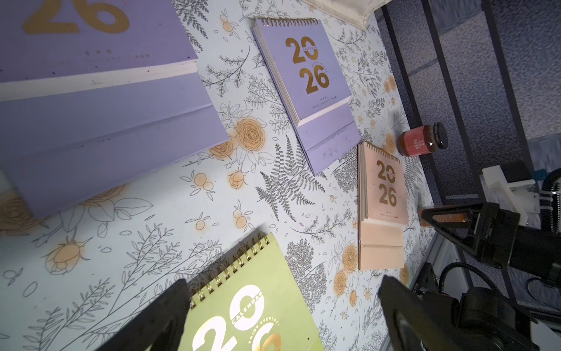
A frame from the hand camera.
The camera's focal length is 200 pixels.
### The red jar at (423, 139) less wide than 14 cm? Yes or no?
yes

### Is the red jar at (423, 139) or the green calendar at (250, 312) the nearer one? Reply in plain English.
Of the red jar at (423, 139) and the green calendar at (250, 312), the camera is closer to the green calendar.

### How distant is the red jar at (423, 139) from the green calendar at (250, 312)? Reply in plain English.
The distance from the green calendar at (250, 312) to the red jar at (423, 139) is 46.5 cm.

